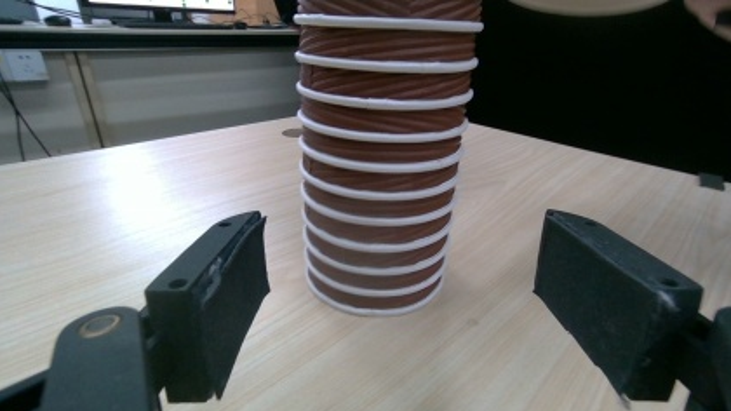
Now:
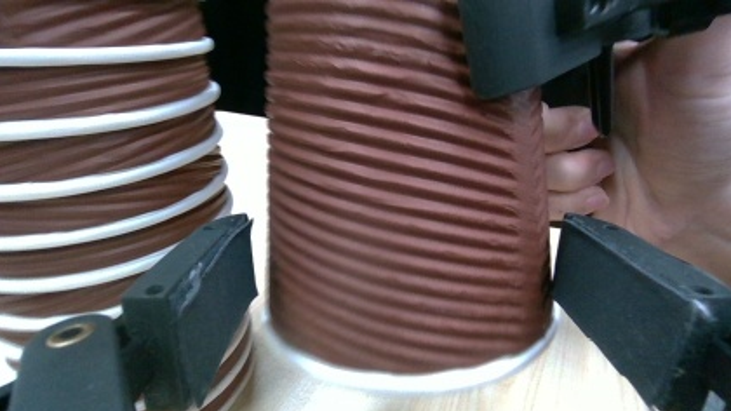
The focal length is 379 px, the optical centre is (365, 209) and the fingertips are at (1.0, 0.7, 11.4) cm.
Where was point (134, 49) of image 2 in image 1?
[439, 22]
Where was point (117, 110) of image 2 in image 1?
[419, 61]
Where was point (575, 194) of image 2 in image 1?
out of view
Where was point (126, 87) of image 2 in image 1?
[428, 46]
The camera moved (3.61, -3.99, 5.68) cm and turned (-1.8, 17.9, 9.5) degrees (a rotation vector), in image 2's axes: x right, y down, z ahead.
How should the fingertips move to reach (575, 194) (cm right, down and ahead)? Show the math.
Same point in image 1: out of view, so can't triangulate
Depth by eye ~ 16.1 cm
Right of the camera = (x - centre x) * depth / focal length = (575 - 365) * 16.1 / 379 = 8.9 cm
Down from the camera = (y - centre y) * depth / focal length = (194 - 209) * 16.1 / 379 = -0.6 cm
Offset = (right, down, depth) - fingertips = (8.9, -0.6, 16.1) - (1.0, 0.7, 11.4) = (7.9, -1.3, 4.7) cm
Between the fingers? no
